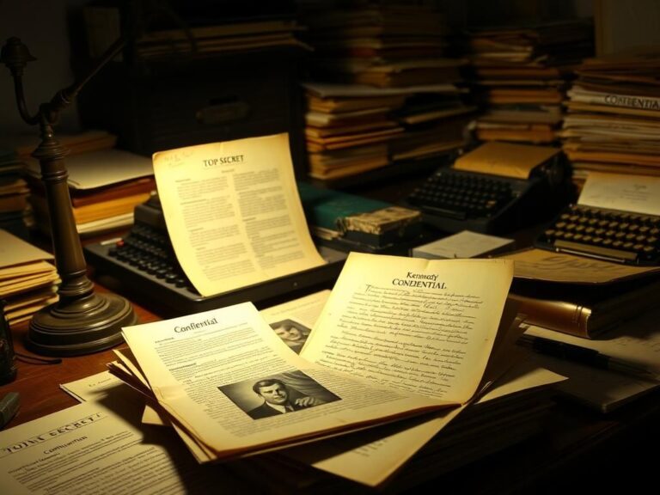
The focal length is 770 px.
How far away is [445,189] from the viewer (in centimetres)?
169

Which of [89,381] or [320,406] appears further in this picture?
[89,381]

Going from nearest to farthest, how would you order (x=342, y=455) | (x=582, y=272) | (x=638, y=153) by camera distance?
(x=342, y=455) → (x=582, y=272) → (x=638, y=153)

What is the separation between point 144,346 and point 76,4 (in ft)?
3.97

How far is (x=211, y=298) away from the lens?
3.98 ft

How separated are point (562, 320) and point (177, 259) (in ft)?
1.99

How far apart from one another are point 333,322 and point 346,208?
444 mm

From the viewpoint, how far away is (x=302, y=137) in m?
1.92

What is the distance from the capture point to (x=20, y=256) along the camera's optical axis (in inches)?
51.5

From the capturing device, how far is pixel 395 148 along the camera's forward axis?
2021mm

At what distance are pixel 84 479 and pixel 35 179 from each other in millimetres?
1019

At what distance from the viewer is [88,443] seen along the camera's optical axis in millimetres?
917

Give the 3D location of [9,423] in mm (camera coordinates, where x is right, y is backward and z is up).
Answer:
(-414, -990, -226)

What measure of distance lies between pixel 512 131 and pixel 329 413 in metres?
1.27

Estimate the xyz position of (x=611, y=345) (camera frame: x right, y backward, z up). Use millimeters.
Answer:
(401, -1095, -139)

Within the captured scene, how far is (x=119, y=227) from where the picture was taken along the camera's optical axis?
1.66 meters

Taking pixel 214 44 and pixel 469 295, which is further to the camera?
pixel 214 44

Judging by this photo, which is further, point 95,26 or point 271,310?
point 95,26

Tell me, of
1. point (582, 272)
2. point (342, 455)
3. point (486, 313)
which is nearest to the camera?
point (342, 455)

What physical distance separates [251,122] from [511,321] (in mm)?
1071

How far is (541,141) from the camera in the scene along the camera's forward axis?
1863 mm

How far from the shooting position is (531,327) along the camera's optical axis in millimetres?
1181

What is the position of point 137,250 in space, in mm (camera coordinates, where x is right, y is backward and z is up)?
(-355, -1419, -6)
